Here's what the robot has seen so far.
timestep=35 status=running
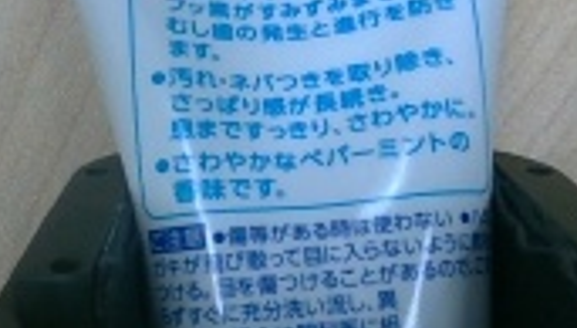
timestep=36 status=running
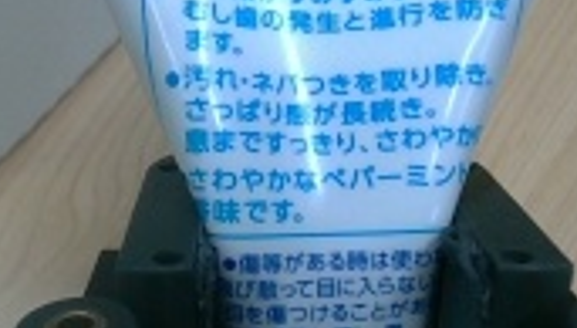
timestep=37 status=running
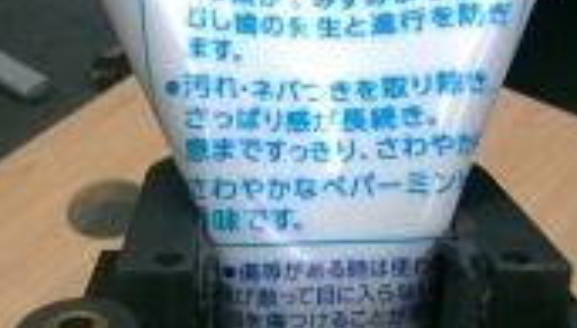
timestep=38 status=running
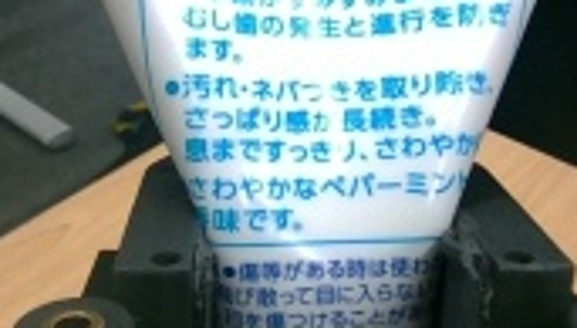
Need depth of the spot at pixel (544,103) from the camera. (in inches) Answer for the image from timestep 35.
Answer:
4.3 inches
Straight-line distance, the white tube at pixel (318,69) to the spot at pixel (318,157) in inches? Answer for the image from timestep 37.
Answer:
0.4 inches
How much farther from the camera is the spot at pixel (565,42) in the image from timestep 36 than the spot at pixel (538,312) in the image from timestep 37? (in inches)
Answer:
7.5 inches
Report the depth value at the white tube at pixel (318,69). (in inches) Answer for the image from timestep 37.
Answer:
3.4 inches
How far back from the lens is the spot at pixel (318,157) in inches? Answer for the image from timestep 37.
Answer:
3.5 inches
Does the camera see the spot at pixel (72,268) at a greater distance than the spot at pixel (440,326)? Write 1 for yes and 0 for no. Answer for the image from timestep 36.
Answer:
1
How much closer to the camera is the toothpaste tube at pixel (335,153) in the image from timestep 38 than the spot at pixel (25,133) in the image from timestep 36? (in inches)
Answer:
6.0 inches
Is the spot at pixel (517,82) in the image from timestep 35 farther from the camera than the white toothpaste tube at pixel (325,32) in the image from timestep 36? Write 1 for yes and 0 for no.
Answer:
1
